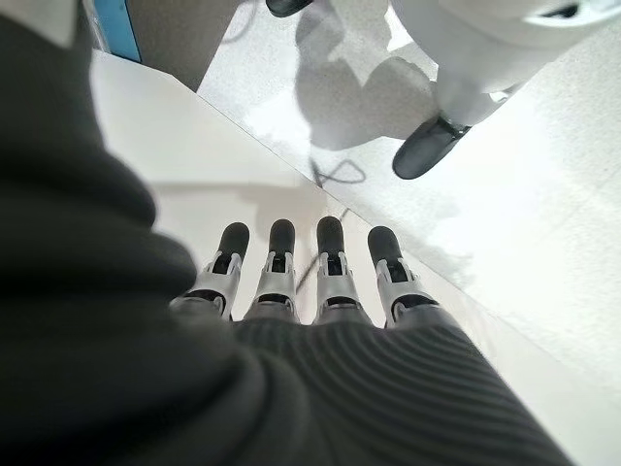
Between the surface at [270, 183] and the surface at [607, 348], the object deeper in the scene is the surface at [607, 348].
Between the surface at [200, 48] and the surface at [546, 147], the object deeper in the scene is the surface at [200, 48].
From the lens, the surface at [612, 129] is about 42 centimetres away.
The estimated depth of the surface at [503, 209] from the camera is 49 centimetres.
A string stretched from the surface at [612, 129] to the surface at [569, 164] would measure 7 centimetres.
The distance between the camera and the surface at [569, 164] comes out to 45 centimetres.
